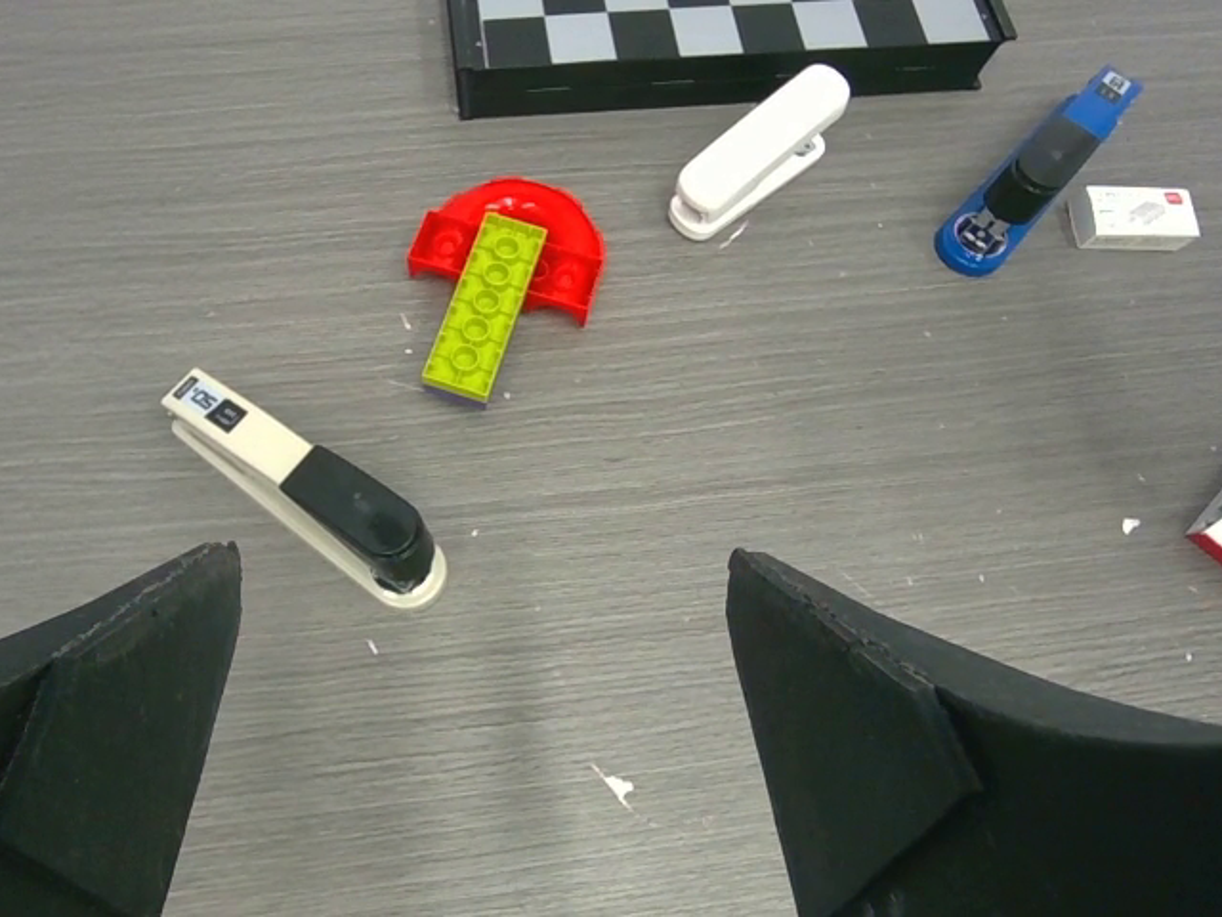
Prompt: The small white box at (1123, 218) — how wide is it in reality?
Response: 0.033 metres

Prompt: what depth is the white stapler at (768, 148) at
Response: 0.412 metres

